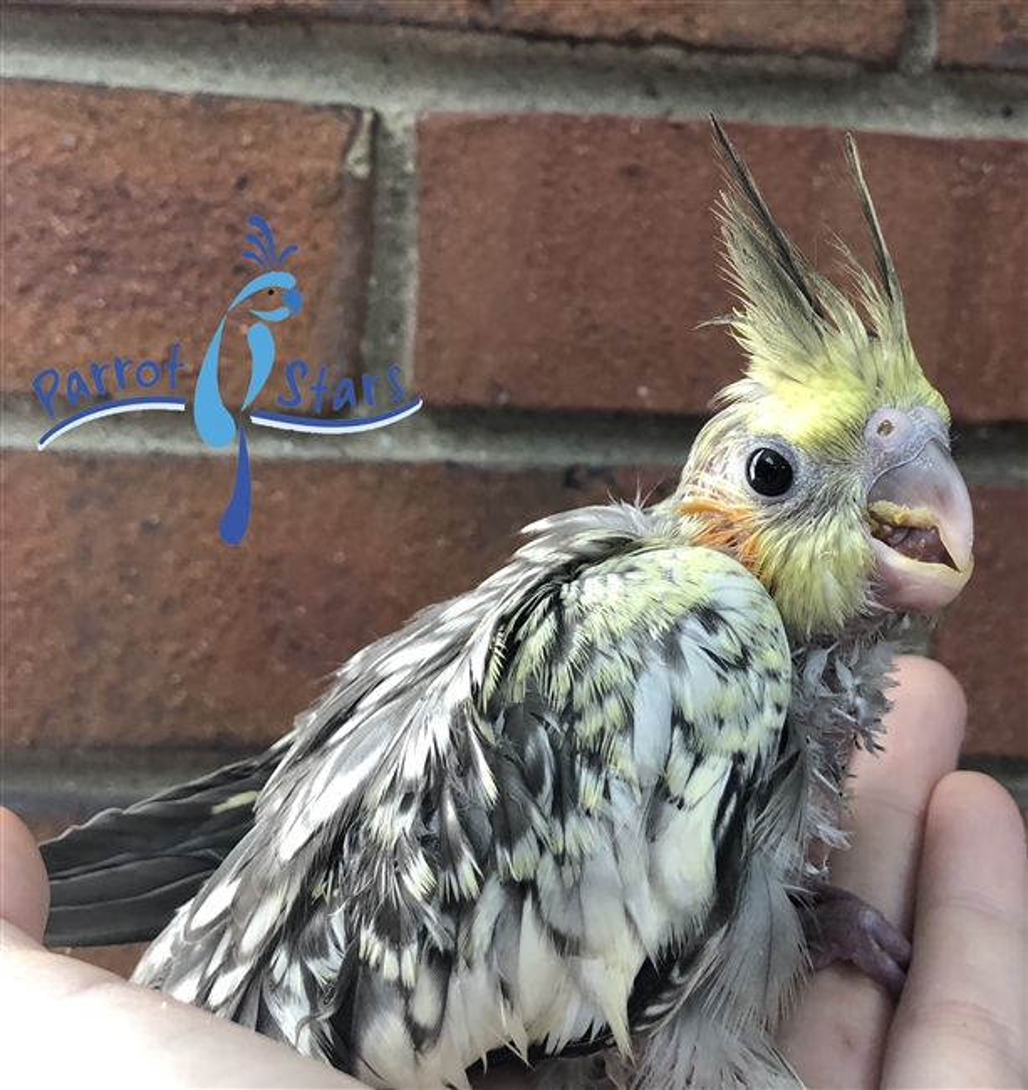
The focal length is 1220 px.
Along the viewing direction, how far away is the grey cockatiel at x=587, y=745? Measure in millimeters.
roughly 219 millimeters
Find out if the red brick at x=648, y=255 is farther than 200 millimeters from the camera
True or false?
true
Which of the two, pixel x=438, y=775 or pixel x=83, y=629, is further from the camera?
pixel x=83, y=629
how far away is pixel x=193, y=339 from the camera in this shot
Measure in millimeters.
roughly 294 millimeters
